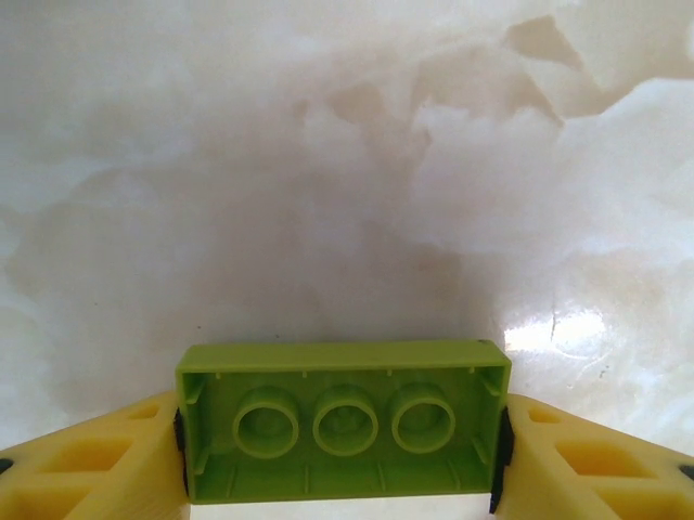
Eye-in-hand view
Okay, how far behind point (59, 432) does point (644, 332) sit?
[1] 53 mm
[2] 26 mm
[2]

Please compute the straight-line distance between point (621, 277) and point (352, 342).
[1] 62 mm
[2] 30 mm
[1]

What's the distance to the lime green brick at pixel (342, 428) from the camera position?
[1] 42 mm
[2] 88 mm
[3] 20 mm
[2]

What's the range from the camera to point (313, 208)?
[1] 264 mm
[2] 87 mm
[3] 152 mm
[4] 50 mm
[2]

Point (547, 424) is how far from the camera?
[1] 158 mm
[2] 78 mm
[3] 224 mm
[4] 111 mm
[2]

how far is point (547, 424) from the lime green brick at pixel (342, 428) in real life
[1] 78 mm
[2] 20 mm
[3] 10 mm
[4] 39 mm
[4]

Determine whether point (43, 493) is located at a distance greater than 30 mm from the camera.
[1] Yes
[2] No
[1]

